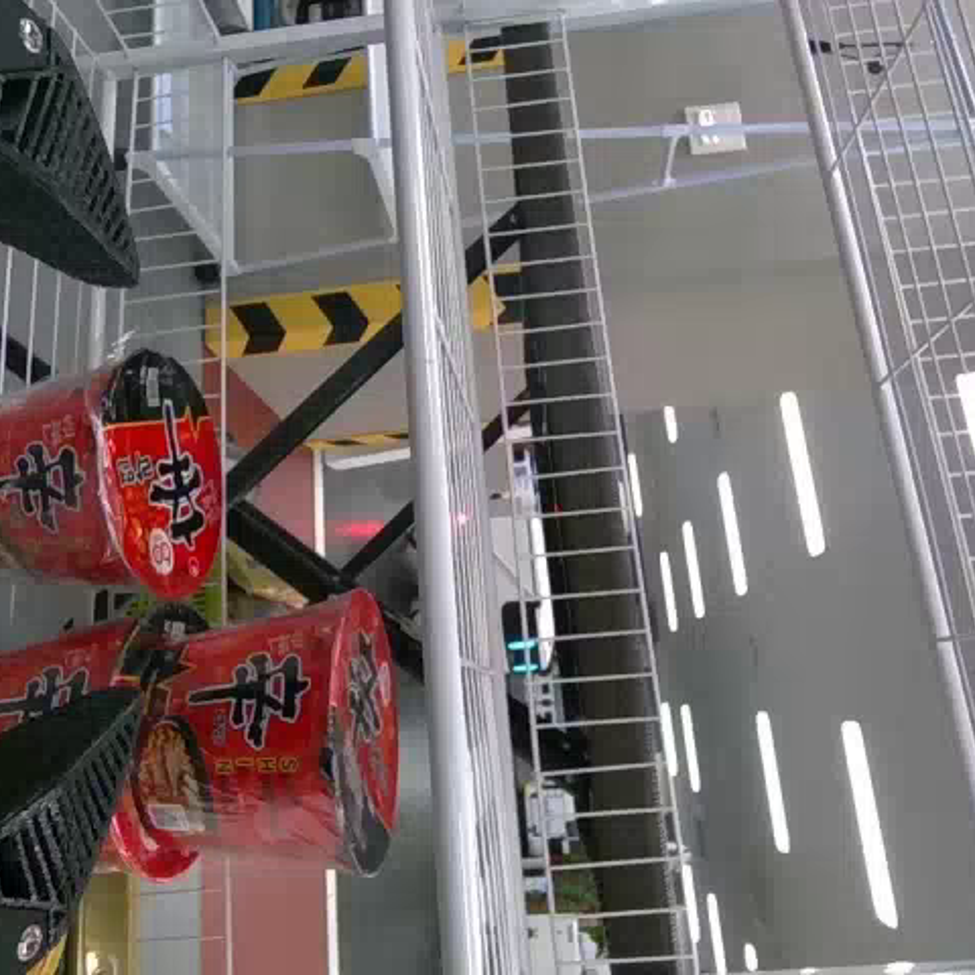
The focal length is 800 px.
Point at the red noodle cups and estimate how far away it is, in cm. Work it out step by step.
Location: (84, 472)
Edge pixels: (49, 385), (116, 583)
Size in pixels = √((116 - 49)² + (583 - 385)²) = 209 px
Physical size ≈ 10.7 cm
Depth = focal length × physical size / size in pixels = 800 × 10.7 / 209 = 41.0 cm
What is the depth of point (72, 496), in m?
0.38
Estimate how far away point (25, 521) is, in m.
0.39
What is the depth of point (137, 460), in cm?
41.2
